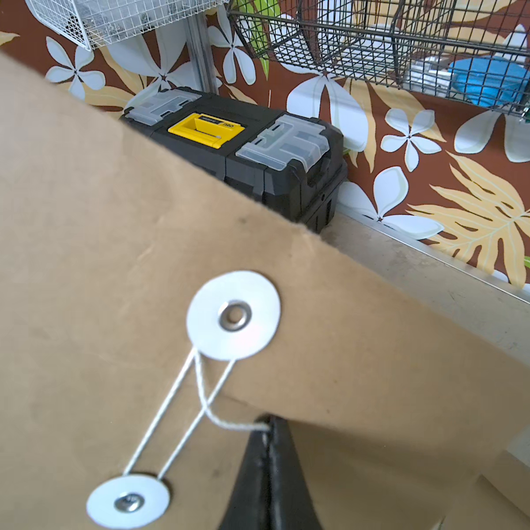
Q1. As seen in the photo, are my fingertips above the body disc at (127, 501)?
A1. yes

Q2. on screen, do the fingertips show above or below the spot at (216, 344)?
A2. below

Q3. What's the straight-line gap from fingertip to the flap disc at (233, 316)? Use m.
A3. 0.044

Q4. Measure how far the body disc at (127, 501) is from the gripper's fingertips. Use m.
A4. 0.045

